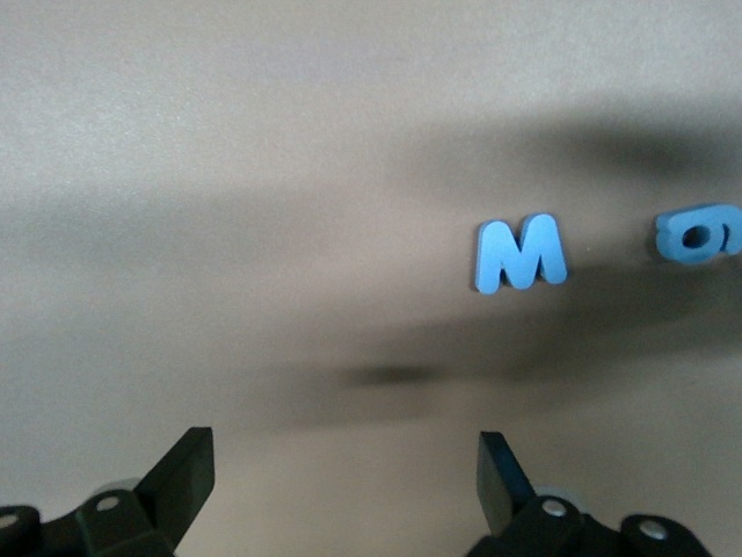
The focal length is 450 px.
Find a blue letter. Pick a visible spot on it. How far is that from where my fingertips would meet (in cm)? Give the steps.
Where the fingertips would meet: at (346, 453), depth ~ 16.4 cm
Blue letter: at (539, 252), depth ~ 19.2 cm
Forward = object depth - fingertip depth = 19.2 - 16.4 = 2.8 cm
Right of the fingertips ~ 8.1 cm
Down from the fingertips ~ -7.6 cm
Distance = sqrt(forward**2 + right**2 + down**2) = sqrt(2.8**2 + 8.1**2 + (-7.6)**2) = 11.5 cm
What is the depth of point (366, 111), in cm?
18.1
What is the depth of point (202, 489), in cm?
14.2
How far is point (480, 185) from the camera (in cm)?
19.0
